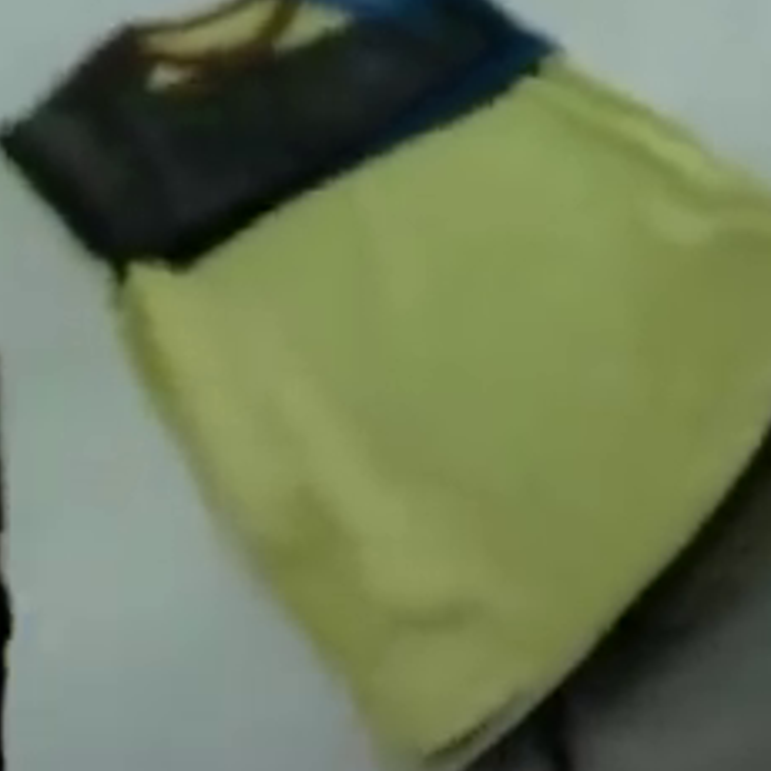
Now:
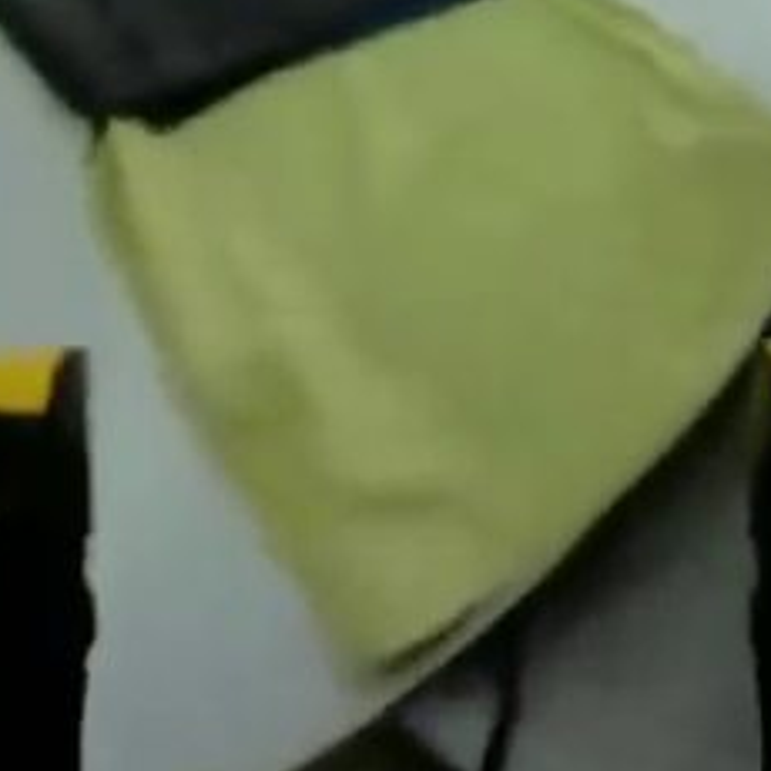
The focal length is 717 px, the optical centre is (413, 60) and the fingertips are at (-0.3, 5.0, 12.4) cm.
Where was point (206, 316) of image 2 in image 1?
[238, 452]
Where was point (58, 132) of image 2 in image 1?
[79, 275]
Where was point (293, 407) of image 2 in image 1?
[326, 533]
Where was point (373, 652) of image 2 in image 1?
[416, 747]
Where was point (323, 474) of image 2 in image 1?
[360, 595]
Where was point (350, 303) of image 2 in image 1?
[373, 428]
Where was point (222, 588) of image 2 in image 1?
[274, 697]
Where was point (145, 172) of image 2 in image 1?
[170, 315]
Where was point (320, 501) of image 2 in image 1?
[360, 620]
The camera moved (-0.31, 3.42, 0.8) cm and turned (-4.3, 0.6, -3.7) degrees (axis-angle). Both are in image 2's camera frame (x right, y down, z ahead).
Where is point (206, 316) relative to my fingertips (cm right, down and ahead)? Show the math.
Same point in image 1: (238, 452)
Lens distortion: too large to triangulate
Depth by eye ≈ 23.7 cm
Right of the camera ≈ -7.4 cm
Down from the camera ≈ 9.2 cm
From the fingertips = (right, down, depth) - fingertips = (-7.4, 9.2, 23.7) - (-0.3, 5.0, 12.4) = (-7.1, 4.2, 11.3) cm
Is that point where the fingertips would close? no
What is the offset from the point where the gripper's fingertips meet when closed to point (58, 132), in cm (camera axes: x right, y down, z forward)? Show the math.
Same point in image 1: (79, 275)
Lens distortion: too large to triangulate
Depth by eye ≈ 30.7 cm
Right of the camera ≈ -16.7 cm
Down from the camera ≈ 3.4 cm
From the fingertips = (right, down, depth) - fingertips = (-16.7, 3.4, 30.7) - (-0.3, 5.0, 12.4) = (-16.4, -1.6, 18.3) cm
Is that point where the fingertips would close? no
